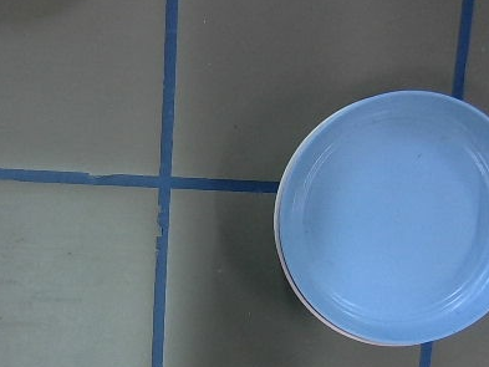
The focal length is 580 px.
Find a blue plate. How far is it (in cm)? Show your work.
Location: (405, 200)
Edges: (404, 91), (404, 343)
Apparent size = 343 − 91 = 252 px
True size ≈ 21.3 cm
Distance = focal length × true size / apparent size = 580 × 21.3 / 252 = 49.0 cm
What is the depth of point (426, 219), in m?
0.507
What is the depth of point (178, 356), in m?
0.535
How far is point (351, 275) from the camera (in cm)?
51.5
